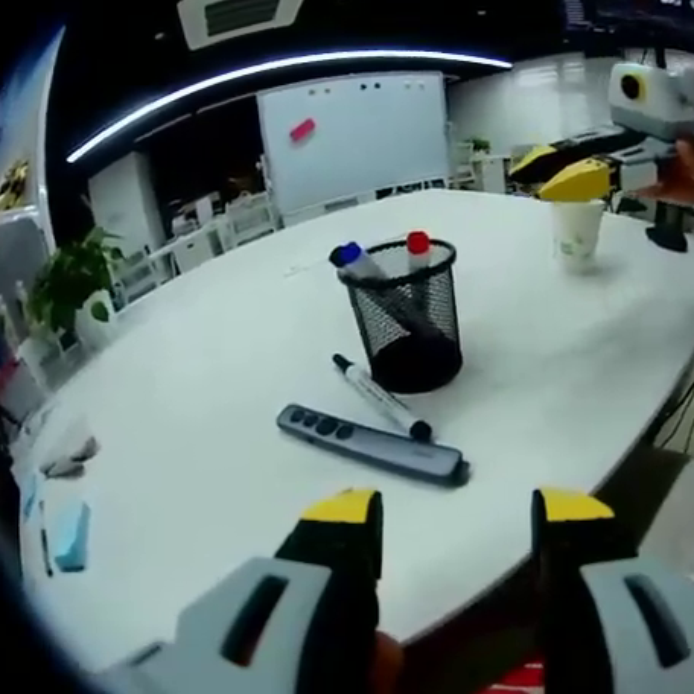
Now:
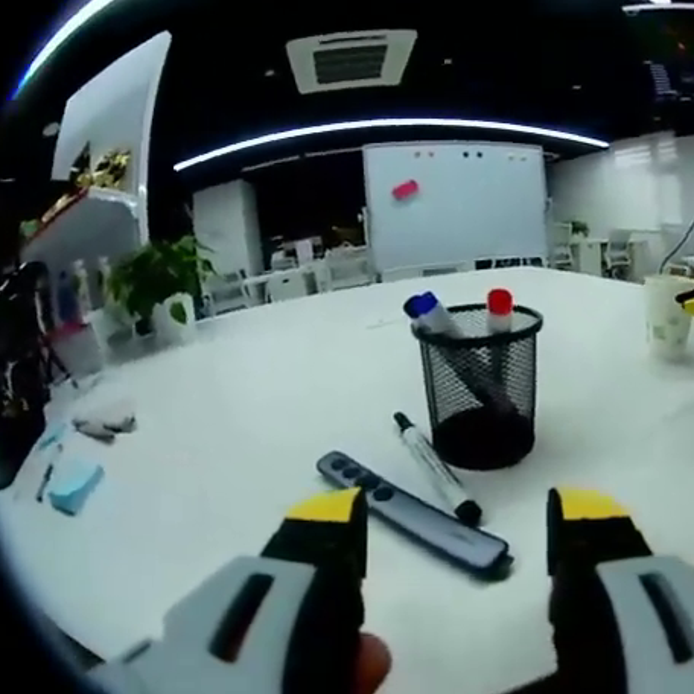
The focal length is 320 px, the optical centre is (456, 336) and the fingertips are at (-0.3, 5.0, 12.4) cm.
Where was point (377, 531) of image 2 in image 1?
[344, 465]
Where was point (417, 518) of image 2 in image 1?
[378, 445]
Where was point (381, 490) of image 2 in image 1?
[341, 429]
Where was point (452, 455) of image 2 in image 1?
[393, 383]
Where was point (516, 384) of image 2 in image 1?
[439, 311]
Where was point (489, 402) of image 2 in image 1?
[416, 330]
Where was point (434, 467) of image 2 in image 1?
[381, 398]
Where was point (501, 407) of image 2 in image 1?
[428, 333]
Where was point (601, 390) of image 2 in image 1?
[516, 305]
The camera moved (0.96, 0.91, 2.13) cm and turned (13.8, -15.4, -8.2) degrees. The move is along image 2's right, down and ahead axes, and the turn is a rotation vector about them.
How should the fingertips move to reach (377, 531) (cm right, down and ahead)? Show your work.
Match in image 1: (344, 465)
Lens distortion: large, but it has little effect on this depth
Without the rotation = (344, 465) rotated by (-13.8, 15.4, 8.2) degrees = (403, 540)
Disparity in x = 403 - 377 = 26 px
Pixels from centre = 403 - 456 = -53 px
Depth = (focal length * move right - pixels from centre * move ahead) / disparity = (320 * 0.96 - (-53) * 2.13) / 26 = (307.2 - (-112.89)) / 26 = 420.09 / 26 = 16.2 cm
Right of the camera ≈ -4.7 cm
Down from the camera ≈ 11.7 cm
Offset = (right, down, depth) - fingertips = (-4.7, 11.7, 16.2) - (-0.3, 5.0, 12.4) = (-4.4, 6.7, 3.8) cm
Between the fingers? no
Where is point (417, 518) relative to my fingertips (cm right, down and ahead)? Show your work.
Match in image 1: (378, 445)
Lens distortion: too large to triangulate
Depth by eye ≈ 15.6 cm
Right of the camera ≈ -2.1 cm
Down from the camera ≈ 10.0 cm
Offset = (right, down, depth) - fingertips = (-2.1, 10.0, 15.6) - (-0.3, 5.0, 12.4) = (-1.8, 5.0, 3.2) cm
Between the fingers? no
